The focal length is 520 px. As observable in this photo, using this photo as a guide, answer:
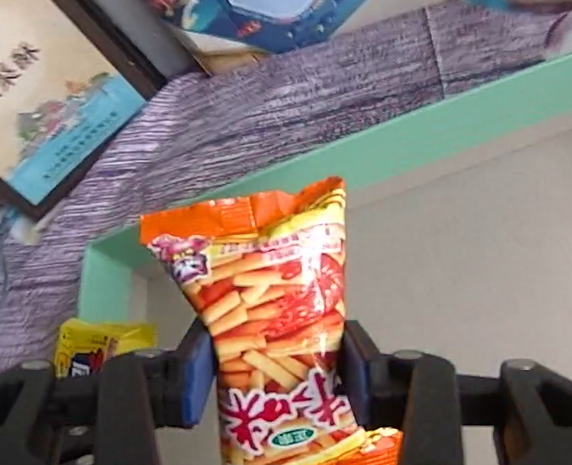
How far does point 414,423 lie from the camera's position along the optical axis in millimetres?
73

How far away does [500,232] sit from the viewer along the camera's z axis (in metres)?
0.229

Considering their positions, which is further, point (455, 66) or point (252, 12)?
point (252, 12)

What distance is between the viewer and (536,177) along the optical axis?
231mm

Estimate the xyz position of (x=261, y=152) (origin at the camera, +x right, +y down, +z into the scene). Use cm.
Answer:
(-1.6, -5.2, 33.4)

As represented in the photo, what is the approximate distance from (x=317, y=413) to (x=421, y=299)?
0.401 feet

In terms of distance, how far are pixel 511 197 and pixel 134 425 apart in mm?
215

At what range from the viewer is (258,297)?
13.3cm

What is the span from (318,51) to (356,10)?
4.0 centimetres

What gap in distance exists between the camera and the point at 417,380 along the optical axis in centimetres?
8.8

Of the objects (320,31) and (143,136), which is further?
(143,136)

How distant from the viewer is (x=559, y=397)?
0.256 ft

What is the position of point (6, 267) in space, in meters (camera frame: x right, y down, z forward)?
(-0.260, 0.035, 0.431)

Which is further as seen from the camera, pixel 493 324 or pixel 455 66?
pixel 455 66

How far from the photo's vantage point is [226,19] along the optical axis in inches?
13.62

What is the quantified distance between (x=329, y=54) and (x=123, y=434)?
321 mm

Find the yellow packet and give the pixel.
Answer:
(102,346)

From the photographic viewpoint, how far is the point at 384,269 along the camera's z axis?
0.251m
